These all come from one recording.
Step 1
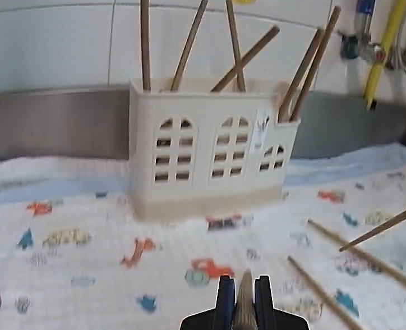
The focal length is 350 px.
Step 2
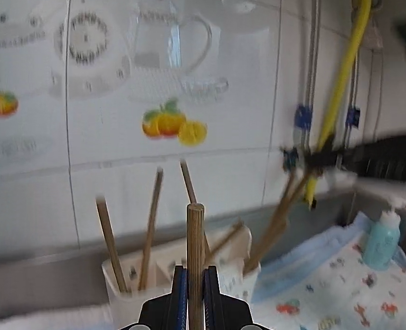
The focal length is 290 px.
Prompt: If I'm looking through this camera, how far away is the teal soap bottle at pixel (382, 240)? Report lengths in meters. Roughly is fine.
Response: 0.51 m

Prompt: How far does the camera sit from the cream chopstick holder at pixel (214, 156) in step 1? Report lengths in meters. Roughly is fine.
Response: 0.36 m

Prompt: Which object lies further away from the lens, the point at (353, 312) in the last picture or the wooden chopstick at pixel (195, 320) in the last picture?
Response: the point at (353, 312) in the last picture

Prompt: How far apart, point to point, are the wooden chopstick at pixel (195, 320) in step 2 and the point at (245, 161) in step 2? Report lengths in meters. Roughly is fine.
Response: 0.39 m

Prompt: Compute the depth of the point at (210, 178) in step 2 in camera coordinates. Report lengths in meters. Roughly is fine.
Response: 0.46 m

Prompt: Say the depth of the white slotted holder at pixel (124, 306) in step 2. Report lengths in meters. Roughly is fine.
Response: 0.25 m

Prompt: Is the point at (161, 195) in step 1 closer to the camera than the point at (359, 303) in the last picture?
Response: yes

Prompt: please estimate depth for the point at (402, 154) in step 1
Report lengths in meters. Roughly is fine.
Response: 0.62 m

